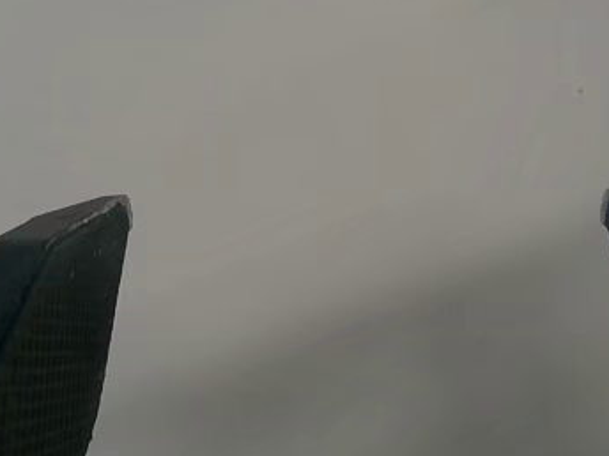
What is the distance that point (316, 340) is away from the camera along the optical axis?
133mm

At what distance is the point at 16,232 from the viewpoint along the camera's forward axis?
8.0cm

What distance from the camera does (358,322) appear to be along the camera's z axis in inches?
5.38

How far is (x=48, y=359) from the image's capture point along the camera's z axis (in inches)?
2.84

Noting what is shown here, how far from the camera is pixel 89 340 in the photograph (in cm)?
8.5

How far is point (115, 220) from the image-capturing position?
9.7cm
